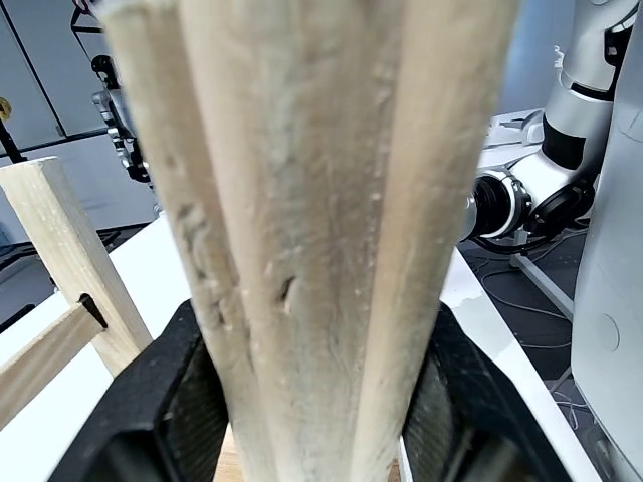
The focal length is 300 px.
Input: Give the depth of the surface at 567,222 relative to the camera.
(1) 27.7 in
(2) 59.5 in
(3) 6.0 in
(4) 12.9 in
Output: (4) 12.9 in
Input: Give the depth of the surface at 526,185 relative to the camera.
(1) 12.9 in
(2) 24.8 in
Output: (1) 12.9 in
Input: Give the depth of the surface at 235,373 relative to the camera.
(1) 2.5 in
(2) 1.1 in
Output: (1) 2.5 in
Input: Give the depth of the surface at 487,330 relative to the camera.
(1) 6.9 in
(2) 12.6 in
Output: (2) 12.6 in
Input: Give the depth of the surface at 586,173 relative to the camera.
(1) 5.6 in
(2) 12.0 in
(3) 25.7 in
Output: (2) 12.0 in
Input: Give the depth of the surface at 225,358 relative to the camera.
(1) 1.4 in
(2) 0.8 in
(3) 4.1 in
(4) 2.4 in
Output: (4) 2.4 in
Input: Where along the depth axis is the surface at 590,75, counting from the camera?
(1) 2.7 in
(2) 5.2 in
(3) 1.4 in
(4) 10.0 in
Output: (4) 10.0 in
